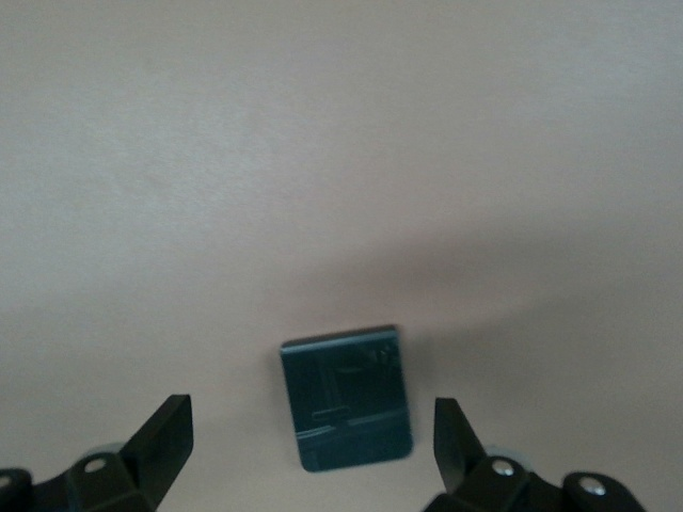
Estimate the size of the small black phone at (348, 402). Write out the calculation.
Actual size ≈ 8.4 cm
Edge pixels: (338, 334), (358, 465)
Apparent size = √((358 − 338)² + (465 − 334)²) = 133 px
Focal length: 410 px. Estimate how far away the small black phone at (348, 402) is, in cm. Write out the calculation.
Depth = focal length × actual size / apparent size = 410 × 8.4 / 133 = 25.9 cm
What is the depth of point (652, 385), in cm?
26.7
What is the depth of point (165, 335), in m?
0.261
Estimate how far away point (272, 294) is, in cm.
25.8
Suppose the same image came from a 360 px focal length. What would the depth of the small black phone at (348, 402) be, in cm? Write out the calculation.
Depth = focal length × actual size / apparent size = 360 × 8.4 / 133 = 22.7 cm
